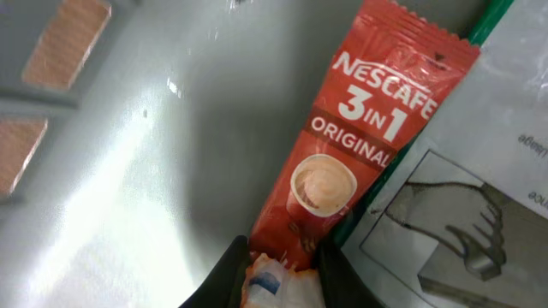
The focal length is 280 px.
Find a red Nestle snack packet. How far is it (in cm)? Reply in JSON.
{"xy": [402, 62], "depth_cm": 6.3}
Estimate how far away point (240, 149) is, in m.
0.096
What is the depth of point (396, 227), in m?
0.086
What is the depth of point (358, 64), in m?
0.065
